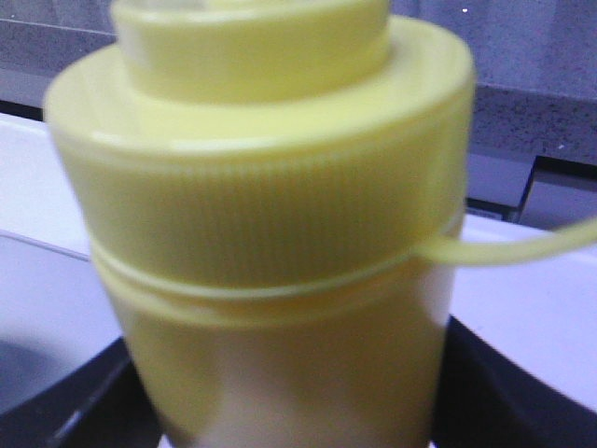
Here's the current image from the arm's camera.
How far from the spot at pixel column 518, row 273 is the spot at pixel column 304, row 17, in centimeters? They're about 26 centimeters apart.
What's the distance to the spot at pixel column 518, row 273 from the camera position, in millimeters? Roughly 280 millimeters.
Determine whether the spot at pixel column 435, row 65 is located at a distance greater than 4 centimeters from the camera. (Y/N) Y
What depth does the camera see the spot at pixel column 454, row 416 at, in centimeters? Somewhere near 7 centimeters.
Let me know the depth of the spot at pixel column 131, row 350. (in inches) Close to 3 inches.
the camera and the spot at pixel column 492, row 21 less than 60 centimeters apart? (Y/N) Y
